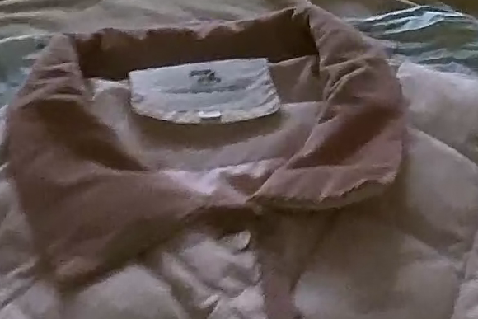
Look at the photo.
**Question:** what length is the white label
Report lengths in meters. Round it. Leave out the unit.
**Answer:** 0.09

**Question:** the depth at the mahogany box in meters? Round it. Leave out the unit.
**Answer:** can't see any mahogany box

